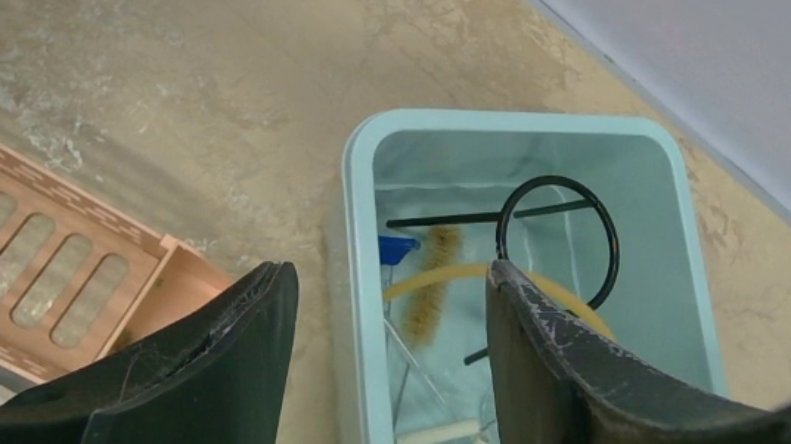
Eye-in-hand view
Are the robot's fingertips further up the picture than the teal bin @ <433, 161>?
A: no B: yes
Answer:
A
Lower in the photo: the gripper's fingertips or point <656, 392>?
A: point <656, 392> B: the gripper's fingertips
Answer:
A
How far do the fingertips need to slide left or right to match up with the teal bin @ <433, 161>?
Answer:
Right 1.4 centimetres
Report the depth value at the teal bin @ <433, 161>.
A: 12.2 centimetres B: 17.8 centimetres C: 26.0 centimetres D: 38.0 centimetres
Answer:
D
